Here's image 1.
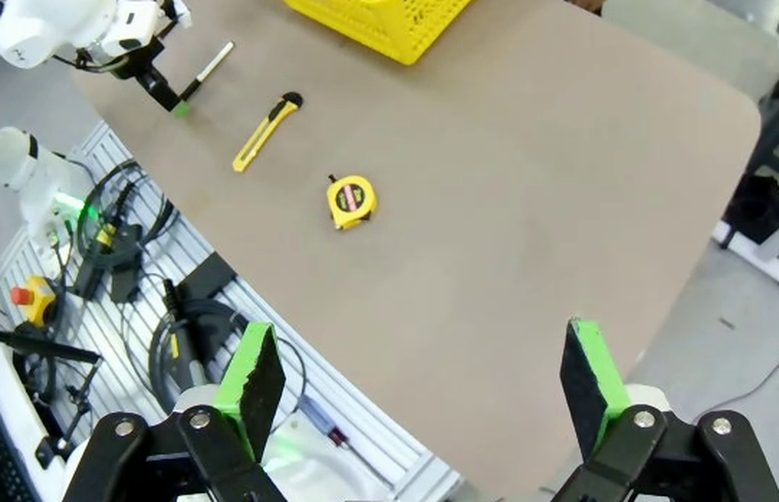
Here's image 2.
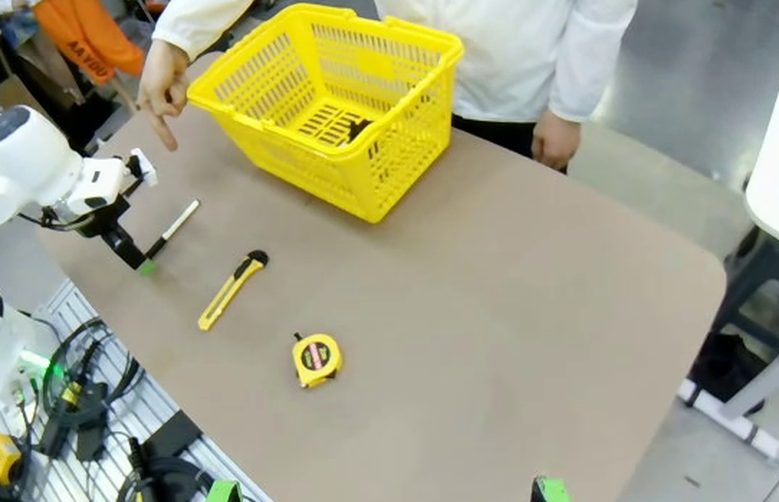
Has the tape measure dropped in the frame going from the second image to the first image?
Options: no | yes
no
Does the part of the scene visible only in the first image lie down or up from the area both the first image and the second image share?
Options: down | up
down
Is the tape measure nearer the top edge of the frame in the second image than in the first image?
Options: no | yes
no
